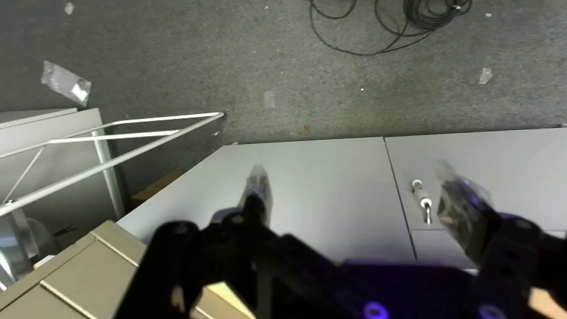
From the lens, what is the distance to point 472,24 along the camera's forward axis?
3.868ft

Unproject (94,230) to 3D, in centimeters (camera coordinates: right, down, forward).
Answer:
(-26.5, 9.9, 45.1)

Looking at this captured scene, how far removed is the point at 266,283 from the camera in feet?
0.31

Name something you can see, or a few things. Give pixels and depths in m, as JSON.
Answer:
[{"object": "handle", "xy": [421, 194], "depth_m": 0.692}]

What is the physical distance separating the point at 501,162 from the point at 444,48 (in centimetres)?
55.2

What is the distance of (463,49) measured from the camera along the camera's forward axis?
1210 millimetres

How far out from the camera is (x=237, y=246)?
0.10 meters

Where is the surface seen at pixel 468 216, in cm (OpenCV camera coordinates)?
(7.6, 2.4, 13.5)

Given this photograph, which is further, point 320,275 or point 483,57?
point 483,57

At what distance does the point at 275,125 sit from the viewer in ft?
4.66

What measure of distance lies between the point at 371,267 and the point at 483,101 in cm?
139.1

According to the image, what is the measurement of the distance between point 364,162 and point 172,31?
952 millimetres

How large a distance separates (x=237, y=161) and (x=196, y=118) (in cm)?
42.0

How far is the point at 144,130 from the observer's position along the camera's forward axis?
60.01 inches

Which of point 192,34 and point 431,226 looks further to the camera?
point 192,34

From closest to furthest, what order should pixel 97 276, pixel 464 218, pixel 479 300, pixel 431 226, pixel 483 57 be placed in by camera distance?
pixel 479 300, pixel 464 218, pixel 97 276, pixel 431 226, pixel 483 57

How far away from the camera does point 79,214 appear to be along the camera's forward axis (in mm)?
1358

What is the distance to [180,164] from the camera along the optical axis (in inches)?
61.22
